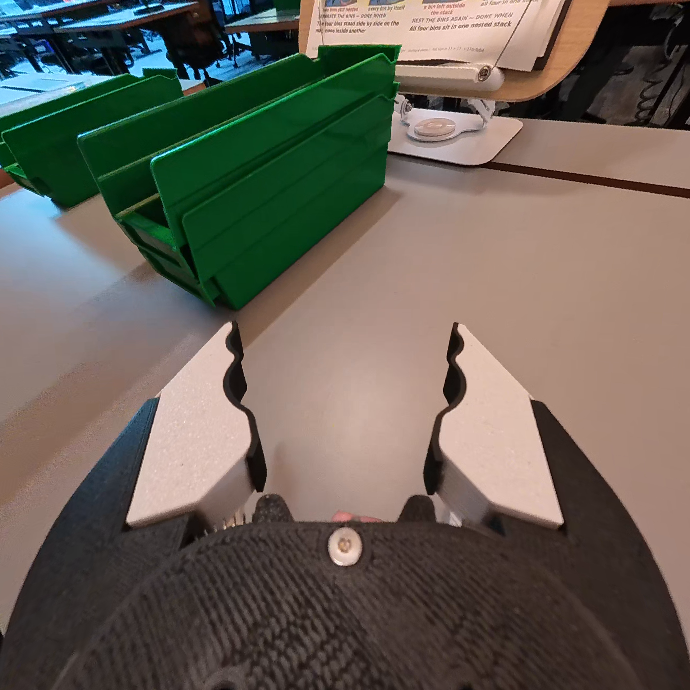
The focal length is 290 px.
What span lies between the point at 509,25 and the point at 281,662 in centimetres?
44.0

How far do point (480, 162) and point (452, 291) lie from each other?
24.5 cm

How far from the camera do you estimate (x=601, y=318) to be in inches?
8.94

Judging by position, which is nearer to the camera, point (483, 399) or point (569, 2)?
point (483, 399)

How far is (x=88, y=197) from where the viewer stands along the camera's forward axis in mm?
468

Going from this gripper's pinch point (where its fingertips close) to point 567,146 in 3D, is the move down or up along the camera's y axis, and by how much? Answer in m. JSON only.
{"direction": "up", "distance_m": 0.255}

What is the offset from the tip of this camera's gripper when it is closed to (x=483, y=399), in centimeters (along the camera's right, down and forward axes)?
(4.1, 3.0, -6.7)

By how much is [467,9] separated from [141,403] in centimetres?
47.2

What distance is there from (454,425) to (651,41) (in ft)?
5.663

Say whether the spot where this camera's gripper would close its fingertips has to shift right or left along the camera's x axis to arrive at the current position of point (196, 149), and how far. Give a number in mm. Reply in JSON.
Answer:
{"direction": "left", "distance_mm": 91}

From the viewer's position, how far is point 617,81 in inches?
88.40

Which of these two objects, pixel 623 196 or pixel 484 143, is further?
pixel 484 143

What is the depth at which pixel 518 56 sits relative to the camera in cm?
27.3

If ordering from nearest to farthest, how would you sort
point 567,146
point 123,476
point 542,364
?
point 123,476 → point 542,364 → point 567,146

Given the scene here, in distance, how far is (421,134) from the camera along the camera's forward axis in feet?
1.464

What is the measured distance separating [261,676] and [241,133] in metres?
0.251

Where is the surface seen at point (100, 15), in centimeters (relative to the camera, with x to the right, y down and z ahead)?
(-250.4, -338.1, 296.8)

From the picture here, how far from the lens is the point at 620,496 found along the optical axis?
0.522ft

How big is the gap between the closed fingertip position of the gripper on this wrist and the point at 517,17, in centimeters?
34.5

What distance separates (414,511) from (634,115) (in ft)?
9.819

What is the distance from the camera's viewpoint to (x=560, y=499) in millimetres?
60

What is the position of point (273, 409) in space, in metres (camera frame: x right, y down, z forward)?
(-0.053, 0.048, 0.213)

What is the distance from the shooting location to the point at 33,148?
0.394 metres

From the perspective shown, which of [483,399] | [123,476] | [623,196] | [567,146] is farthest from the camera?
[567,146]

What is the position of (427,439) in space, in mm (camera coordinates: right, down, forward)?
(54, 61, 189)

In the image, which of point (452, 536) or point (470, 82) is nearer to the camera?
point (452, 536)

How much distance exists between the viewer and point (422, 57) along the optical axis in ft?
1.014
